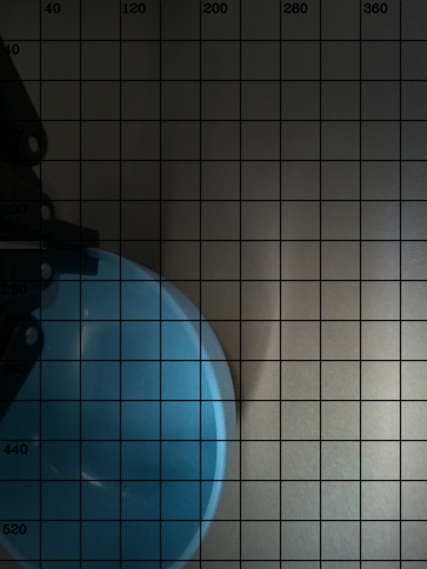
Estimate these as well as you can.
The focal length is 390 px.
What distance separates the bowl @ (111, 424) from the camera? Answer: It's 204 millimeters away.
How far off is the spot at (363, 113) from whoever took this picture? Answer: About 163 millimeters.
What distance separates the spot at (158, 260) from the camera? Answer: It's roughly 201 millimeters from the lens.
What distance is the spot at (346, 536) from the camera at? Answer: 162 millimeters, roughly.
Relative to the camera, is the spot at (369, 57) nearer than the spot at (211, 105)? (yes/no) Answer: yes
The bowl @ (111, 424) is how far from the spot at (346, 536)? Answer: The distance is about 119 millimeters.
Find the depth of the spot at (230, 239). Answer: The depth is 186 millimeters.
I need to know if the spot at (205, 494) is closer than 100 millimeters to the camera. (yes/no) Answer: no
